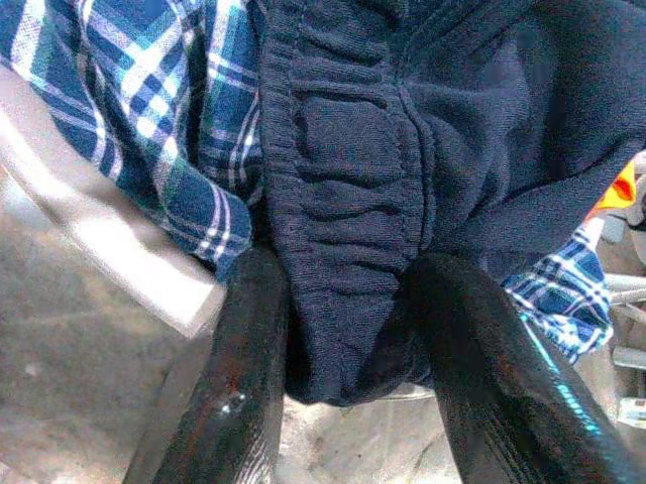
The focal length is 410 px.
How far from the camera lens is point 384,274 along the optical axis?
101mm

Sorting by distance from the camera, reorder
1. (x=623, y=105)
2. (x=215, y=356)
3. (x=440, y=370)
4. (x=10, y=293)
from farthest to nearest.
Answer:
(x=10, y=293) → (x=623, y=105) → (x=440, y=370) → (x=215, y=356)

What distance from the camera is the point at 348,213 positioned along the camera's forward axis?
0.325ft

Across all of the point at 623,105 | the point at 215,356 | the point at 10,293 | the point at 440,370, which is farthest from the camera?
the point at 10,293

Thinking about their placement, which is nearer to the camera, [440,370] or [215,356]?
[215,356]

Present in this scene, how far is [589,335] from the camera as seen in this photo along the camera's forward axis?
14.7 centimetres

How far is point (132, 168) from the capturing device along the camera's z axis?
0.299 ft

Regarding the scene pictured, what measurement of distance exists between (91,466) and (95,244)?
674 millimetres

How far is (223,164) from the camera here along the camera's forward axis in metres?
0.10

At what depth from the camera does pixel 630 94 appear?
10.7 cm

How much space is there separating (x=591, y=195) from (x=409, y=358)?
0.07 m

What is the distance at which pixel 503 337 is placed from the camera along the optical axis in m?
0.06

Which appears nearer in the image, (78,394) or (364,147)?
(364,147)

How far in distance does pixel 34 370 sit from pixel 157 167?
636 millimetres

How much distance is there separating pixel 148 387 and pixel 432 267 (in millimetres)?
675

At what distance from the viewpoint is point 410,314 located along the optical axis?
101 mm

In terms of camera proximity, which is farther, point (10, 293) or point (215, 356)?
point (10, 293)

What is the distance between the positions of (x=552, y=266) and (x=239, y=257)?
126 mm

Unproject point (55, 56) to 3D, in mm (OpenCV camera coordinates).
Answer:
(-54, -37, 80)

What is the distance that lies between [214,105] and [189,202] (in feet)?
0.08

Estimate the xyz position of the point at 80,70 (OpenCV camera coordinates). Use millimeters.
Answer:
(-50, -35, 82)

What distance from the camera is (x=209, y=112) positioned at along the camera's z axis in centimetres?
9.6

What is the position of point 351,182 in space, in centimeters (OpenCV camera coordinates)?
(0.6, -1.5, 10.1)
